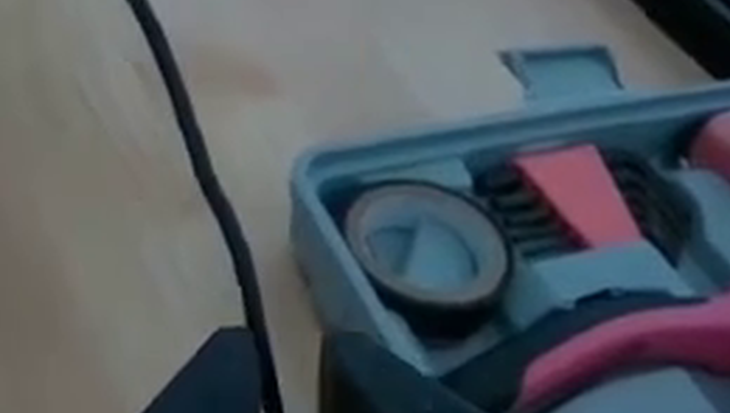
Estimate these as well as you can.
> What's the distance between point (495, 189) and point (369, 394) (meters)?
0.174 meters
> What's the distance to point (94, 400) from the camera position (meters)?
0.191 meters
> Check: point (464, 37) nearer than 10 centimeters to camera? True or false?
False
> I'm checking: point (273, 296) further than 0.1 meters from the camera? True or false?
True
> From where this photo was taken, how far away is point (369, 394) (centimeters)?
8.6 centimeters
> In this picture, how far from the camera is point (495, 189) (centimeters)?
25.6 centimeters
